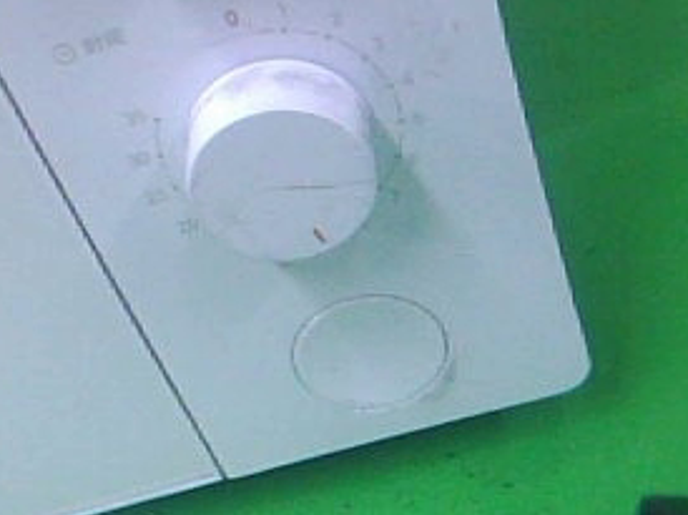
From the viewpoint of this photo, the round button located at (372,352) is 28.6 cm away.
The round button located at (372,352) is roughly 3.6 cm across.
